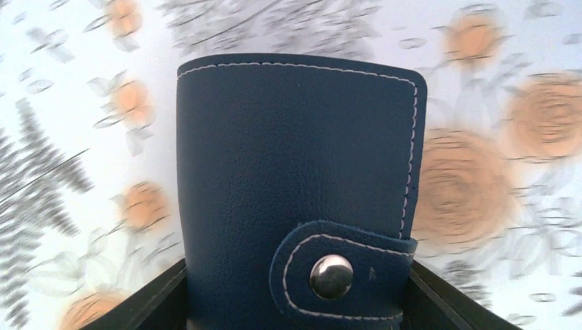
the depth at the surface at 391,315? Depth: 3.0 in.
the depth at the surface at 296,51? Depth: 4.3 in.
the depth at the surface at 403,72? Depth: 2.8 in.
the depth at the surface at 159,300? Depth: 2.7 in.
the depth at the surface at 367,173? Depth: 2.8 in.
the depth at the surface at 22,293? Depth: 4.8 in.
